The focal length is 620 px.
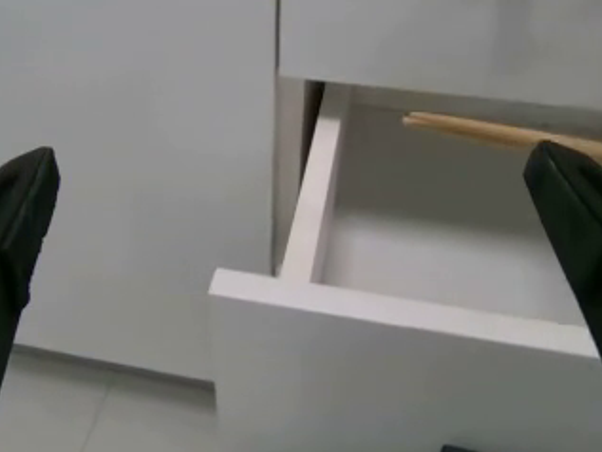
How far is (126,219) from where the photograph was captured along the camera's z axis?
1.911ft

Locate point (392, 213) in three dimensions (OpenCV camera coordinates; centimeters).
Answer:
(8.6, -1.2, 61.4)

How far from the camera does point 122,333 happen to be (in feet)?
2.33

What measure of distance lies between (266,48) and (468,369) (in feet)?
0.85

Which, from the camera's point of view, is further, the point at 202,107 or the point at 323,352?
the point at 202,107

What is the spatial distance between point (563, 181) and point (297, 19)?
1.105ft

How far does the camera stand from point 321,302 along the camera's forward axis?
0.32 metres

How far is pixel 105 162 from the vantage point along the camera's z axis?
1.764 ft

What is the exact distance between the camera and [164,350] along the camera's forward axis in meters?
0.72

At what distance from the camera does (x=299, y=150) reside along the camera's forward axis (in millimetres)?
509

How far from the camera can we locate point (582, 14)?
402 millimetres

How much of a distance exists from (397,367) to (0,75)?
0.39 meters

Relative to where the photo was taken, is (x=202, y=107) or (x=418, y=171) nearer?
(x=202, y=107)

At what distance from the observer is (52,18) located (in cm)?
44.8

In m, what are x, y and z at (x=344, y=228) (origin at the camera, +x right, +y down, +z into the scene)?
(0.038, 0.003, 0.595)

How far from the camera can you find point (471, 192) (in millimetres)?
638

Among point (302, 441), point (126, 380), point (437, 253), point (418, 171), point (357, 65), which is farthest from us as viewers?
point (126, 380)

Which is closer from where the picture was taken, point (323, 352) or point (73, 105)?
point (323, 352)

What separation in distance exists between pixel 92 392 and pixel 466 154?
55.3 cm

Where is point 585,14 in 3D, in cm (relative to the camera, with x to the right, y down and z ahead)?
(17.8, -13.4, 40.2)

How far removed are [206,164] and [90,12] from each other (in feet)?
0.50

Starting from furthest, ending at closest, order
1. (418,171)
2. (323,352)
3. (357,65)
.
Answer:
1. (418,171)
2. (357,65)
3. (323,352)

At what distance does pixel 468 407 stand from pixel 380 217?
28.7 cm
